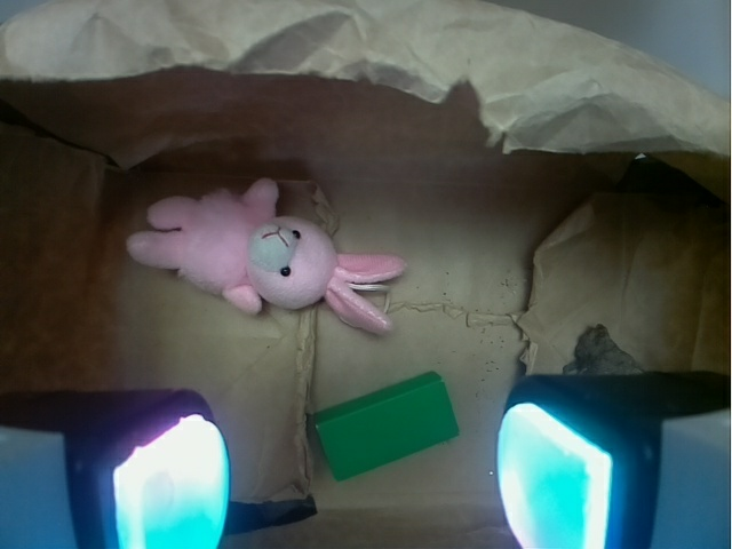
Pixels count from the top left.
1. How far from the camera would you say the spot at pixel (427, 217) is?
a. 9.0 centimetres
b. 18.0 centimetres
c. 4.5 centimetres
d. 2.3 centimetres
b
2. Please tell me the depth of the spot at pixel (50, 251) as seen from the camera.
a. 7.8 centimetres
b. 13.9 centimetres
b
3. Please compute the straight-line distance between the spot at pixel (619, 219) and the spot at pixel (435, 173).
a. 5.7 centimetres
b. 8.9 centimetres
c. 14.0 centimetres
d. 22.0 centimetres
b
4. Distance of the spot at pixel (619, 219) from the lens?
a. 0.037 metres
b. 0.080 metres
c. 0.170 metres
c
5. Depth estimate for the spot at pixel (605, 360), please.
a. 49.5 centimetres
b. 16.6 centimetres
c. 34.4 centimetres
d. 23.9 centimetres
b
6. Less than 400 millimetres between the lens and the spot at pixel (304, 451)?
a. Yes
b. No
a
